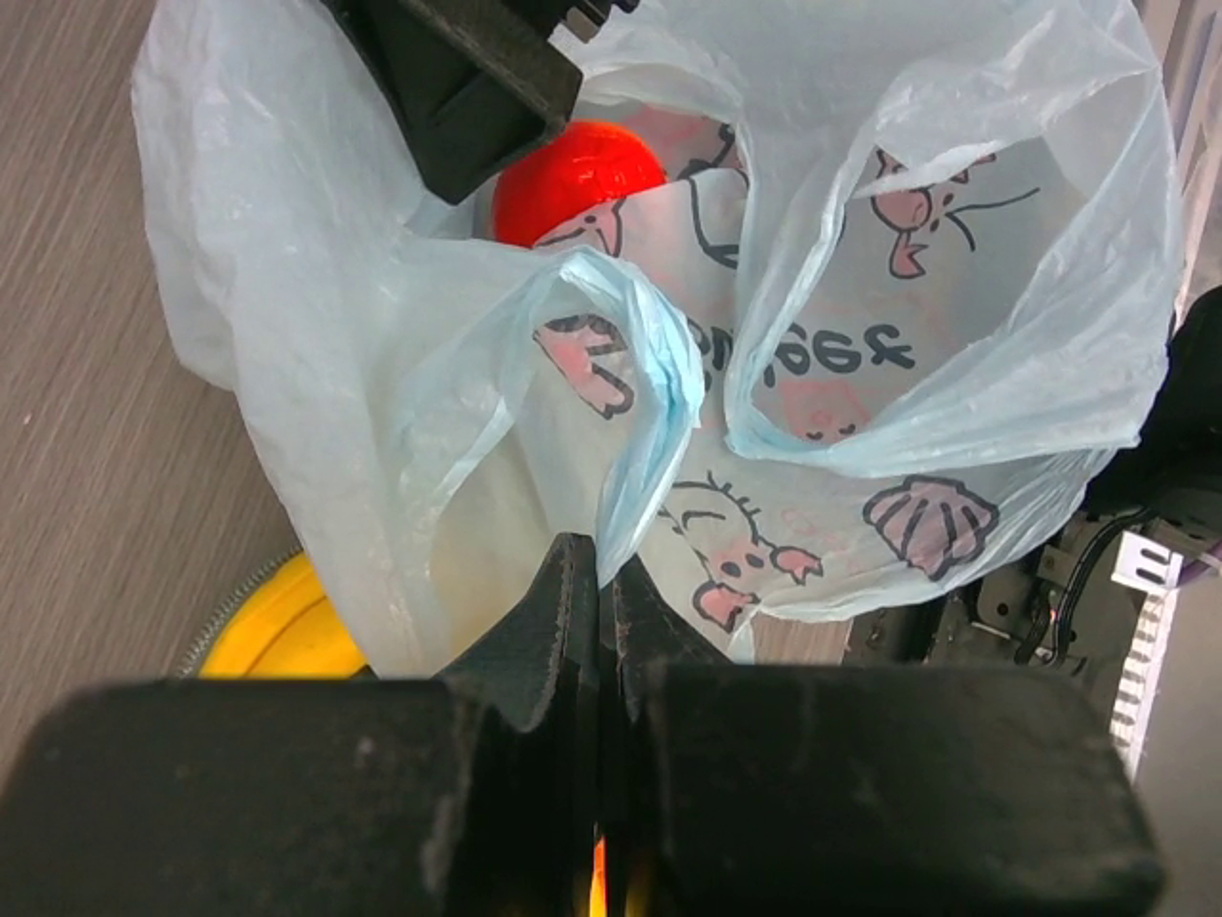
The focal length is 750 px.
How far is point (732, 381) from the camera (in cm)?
29.3
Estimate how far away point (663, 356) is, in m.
0.14
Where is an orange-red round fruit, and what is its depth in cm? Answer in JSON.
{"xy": [596, 163], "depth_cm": 28.6}
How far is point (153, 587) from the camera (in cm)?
30.6
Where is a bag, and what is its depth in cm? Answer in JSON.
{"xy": [898, 277], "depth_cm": 29.4}
